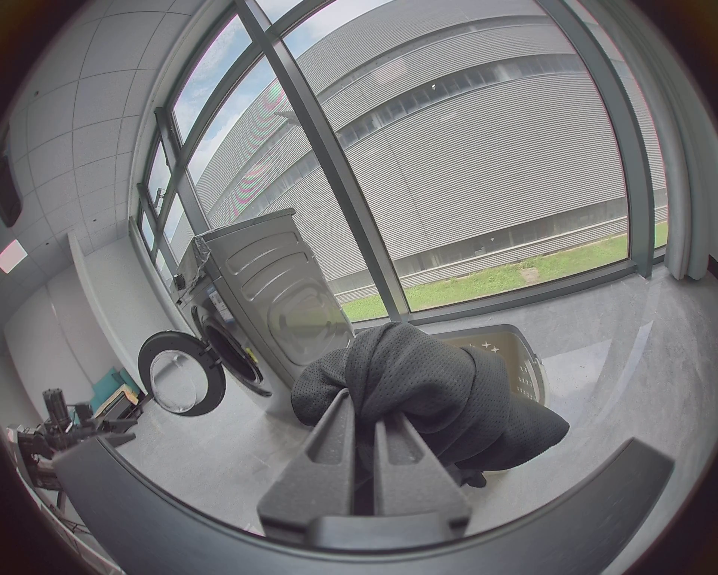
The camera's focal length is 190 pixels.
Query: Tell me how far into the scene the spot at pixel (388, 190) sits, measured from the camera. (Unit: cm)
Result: Estimated at 90.2 centimetres.
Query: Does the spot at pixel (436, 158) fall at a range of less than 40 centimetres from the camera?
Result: Nope
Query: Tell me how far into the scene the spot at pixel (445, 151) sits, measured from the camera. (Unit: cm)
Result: That's 72.1 centimetres.
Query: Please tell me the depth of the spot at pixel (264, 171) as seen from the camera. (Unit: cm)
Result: Looks like 108.9 centimetres.
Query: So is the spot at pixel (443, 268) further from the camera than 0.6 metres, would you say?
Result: Yep
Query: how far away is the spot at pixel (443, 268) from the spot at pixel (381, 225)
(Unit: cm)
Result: Close to 41.1 centimetres.
